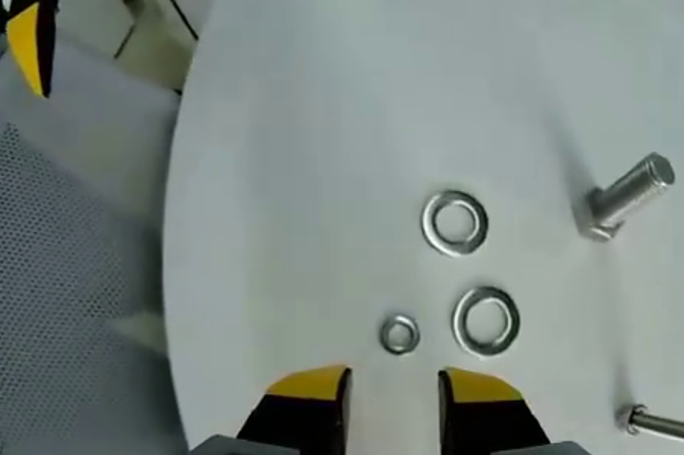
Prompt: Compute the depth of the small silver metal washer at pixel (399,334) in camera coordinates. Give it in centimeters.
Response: About 14.9 cm

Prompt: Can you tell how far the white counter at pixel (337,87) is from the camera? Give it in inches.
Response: About 7.8 in

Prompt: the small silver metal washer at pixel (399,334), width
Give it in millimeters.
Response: About 19 mm

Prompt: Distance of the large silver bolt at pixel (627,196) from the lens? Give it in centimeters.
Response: About 12.3 cm

